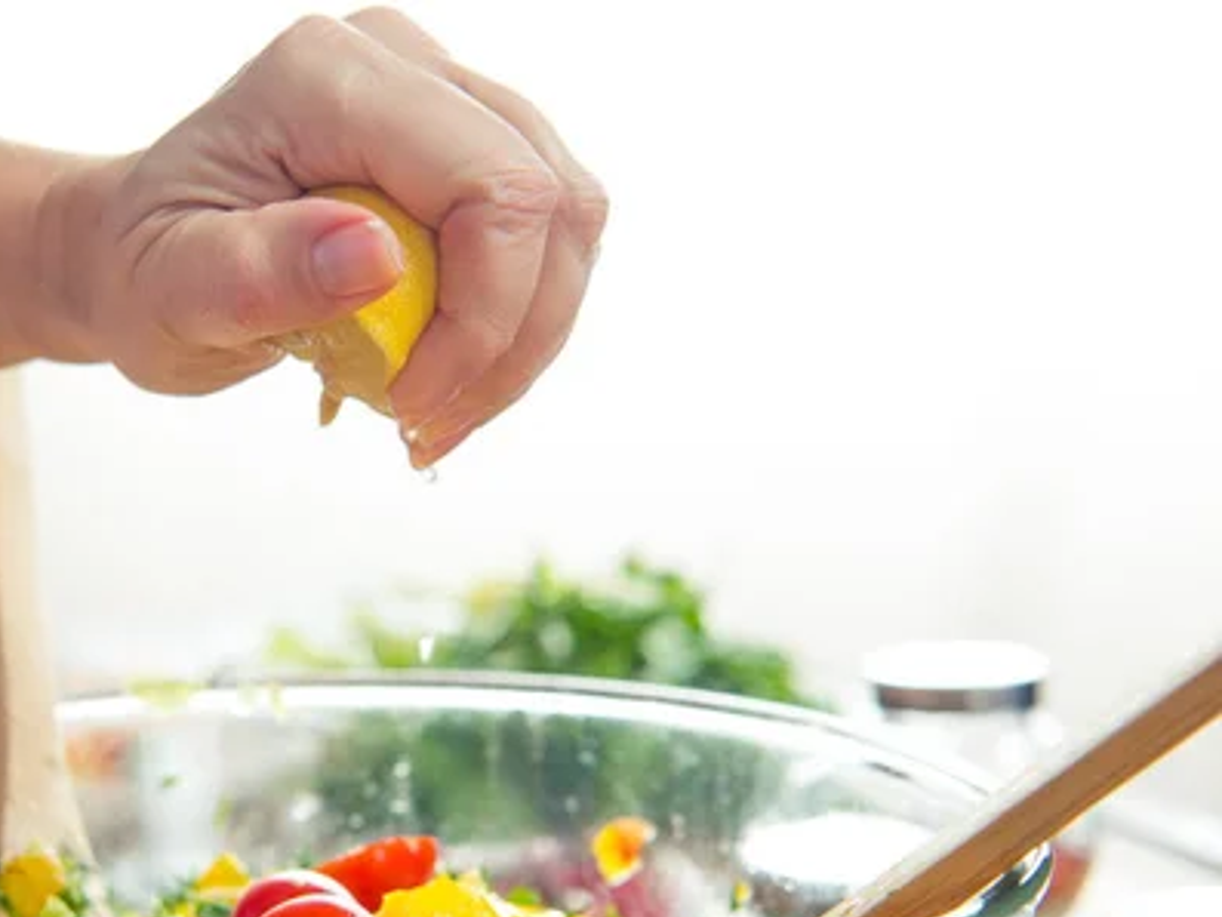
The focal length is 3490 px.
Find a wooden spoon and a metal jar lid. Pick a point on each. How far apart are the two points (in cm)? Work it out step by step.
Wooden spoon: at (10, 644), depth ≈ 95.2 cm
Metal jar lid: at (820, 860), depth ≈ 90.6 cm
Offset in the image plane ≈ 22.1 cm
Depth offset = 95.2 - 90.6 = 4.6 cm
Distance = √(offset in the image plane² + depth offset²) = √(22.1² + 4.6²) = 22.6 cm
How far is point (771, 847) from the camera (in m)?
0.924
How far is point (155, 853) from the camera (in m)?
0.985
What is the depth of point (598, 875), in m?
0.958
